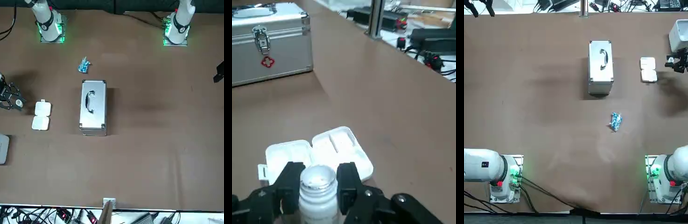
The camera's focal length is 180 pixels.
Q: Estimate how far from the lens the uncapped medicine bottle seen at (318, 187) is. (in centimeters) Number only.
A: 11.3
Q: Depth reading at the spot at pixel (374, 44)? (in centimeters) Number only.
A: 70.3
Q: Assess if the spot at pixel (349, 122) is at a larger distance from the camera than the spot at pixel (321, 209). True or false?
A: True
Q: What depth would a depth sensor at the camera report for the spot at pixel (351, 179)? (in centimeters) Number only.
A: 11.9
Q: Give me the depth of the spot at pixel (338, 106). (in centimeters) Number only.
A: 42.2
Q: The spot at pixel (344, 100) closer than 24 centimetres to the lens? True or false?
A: False
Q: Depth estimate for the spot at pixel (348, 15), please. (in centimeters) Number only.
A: 100.1
